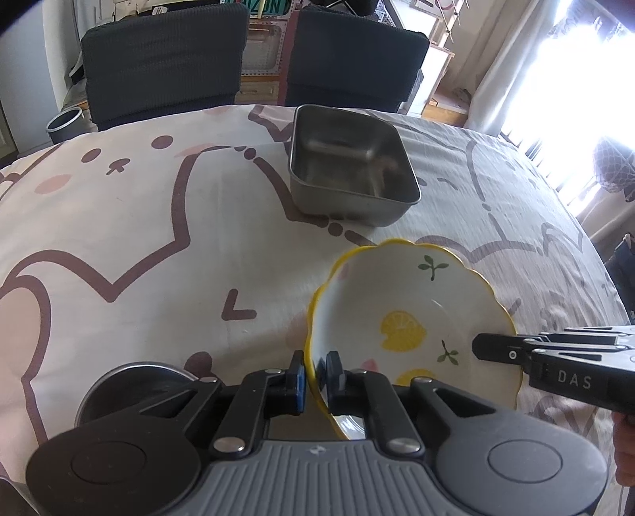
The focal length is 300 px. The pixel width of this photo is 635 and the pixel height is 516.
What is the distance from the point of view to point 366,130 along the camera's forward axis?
0.278m

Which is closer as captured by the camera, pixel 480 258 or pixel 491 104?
pixel 480 258

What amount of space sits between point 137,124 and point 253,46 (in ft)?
5.123

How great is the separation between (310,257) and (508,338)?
0.501ft

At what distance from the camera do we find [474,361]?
187 mm

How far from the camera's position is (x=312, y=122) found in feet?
0.879

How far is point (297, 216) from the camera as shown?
23.8 cm

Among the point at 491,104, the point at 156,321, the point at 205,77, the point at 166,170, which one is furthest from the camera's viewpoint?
the point at 491,104

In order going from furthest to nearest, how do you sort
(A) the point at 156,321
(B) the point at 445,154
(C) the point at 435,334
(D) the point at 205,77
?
(D) the point at 205,77
(B) the point at 445,154
(C) the point at 435,334
(A) the point at 156,321

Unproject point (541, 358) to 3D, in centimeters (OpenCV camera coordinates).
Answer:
(12.9, 3.9, 13.1)

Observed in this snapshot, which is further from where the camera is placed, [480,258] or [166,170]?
[480,258]

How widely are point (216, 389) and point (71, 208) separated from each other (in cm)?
24.8

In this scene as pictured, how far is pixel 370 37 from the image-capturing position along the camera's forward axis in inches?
22.66

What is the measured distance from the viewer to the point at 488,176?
358 mm

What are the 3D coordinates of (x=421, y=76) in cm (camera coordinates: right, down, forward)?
(77.5, -157.8, 166.7)

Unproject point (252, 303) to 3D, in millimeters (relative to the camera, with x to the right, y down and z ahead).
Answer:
(-42, 9, 194)

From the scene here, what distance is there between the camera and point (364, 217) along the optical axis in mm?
233

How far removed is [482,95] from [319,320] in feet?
9.306

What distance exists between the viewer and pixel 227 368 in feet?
0.556

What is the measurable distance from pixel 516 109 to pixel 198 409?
3.091 m

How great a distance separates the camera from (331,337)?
6.86 inches

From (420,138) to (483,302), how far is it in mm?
283
